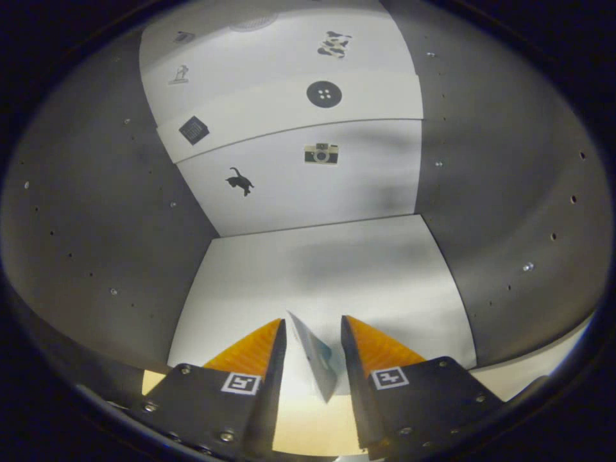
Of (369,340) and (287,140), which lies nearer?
(369,340)

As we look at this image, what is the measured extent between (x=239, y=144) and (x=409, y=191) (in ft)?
0.848

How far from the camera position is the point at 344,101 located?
0.677 feet

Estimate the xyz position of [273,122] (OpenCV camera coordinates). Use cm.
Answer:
(-4.5, -15.8, 23.1)

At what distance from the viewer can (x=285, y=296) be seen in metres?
0.242

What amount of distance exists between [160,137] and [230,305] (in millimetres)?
298

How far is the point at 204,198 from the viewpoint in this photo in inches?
12.48

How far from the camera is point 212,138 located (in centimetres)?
24.2

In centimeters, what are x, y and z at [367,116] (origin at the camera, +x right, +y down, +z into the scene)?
(7.2, -16.5, 21.9)

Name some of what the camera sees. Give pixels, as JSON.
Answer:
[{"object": "cabinet", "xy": [88, 212]}, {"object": "thin card", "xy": [316, 359]}]

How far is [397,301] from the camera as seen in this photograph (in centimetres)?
20.5

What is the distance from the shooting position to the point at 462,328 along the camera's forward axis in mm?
154

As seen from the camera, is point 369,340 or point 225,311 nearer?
point 369,340

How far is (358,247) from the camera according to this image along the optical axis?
10.96 inches

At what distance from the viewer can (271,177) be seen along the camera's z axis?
0.291m

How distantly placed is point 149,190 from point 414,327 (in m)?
0.366

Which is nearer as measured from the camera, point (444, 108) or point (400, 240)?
point (444, 108)

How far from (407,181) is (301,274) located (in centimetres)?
21.5
